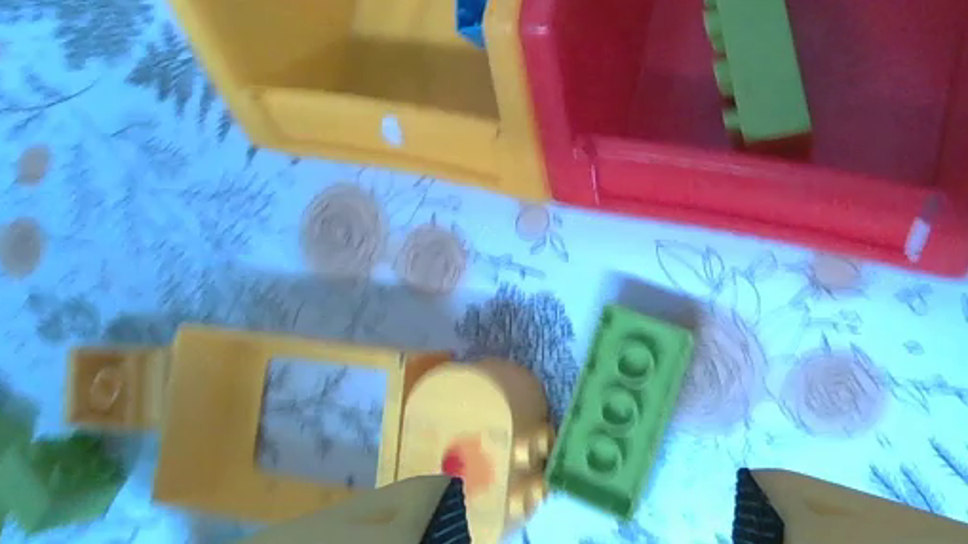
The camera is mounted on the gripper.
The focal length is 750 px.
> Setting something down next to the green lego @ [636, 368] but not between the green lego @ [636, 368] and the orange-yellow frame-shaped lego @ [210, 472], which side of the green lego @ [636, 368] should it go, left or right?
Right.
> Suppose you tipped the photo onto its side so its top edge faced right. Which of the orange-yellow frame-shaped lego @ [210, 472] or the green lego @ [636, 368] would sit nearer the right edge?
The green lego.
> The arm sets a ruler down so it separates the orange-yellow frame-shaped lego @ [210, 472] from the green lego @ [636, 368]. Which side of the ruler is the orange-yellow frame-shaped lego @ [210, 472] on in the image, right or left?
Left.
